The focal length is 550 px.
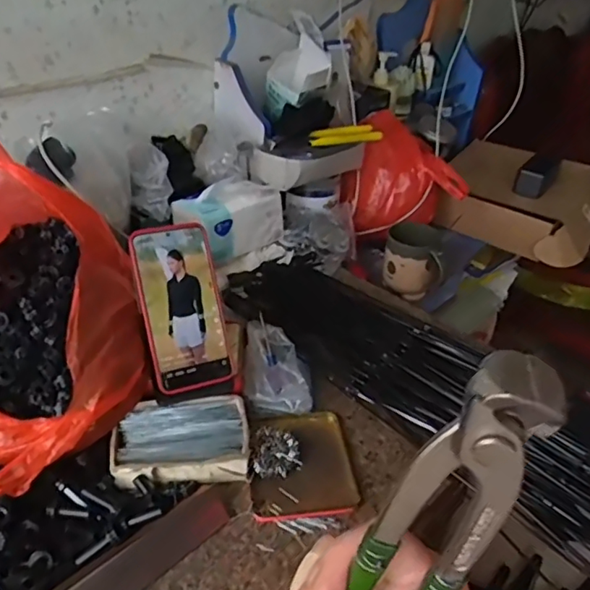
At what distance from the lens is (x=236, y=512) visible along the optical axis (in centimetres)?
50.8

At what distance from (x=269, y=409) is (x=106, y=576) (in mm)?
224

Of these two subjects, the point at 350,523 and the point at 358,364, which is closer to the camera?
the point at 350,523

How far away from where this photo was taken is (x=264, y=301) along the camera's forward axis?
73.4 cm

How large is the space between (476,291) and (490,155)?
39.1 centimetres

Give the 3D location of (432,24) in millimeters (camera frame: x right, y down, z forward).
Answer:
(317, -627, 1280)

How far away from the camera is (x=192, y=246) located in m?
0.57

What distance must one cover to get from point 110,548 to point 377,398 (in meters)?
0.30

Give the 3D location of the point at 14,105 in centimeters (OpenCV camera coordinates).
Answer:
(-37.6, -25.4, 74.3)

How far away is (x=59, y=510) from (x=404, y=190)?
0.75m

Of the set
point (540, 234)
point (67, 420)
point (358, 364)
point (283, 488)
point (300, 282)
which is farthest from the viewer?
point (540, 234)

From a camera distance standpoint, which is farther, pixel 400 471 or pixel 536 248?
pixel 536 248

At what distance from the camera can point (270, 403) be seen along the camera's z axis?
59.7cm

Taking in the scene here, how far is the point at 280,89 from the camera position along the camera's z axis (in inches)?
38.22

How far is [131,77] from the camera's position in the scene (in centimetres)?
83.8

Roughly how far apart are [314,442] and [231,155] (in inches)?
18.43

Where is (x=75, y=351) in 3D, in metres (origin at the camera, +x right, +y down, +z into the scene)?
(-0.197, 0.051, 0.496)

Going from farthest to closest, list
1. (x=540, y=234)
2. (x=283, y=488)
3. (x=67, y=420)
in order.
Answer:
(x=540, y=234), (x=283, y=488), (x=67, y=420)

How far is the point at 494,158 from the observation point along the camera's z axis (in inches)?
51.94

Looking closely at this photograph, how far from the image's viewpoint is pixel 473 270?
3.981ft

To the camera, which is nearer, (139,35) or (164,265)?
(164,265)

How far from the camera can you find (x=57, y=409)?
49.2 cm

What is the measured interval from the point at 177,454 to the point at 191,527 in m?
0.08
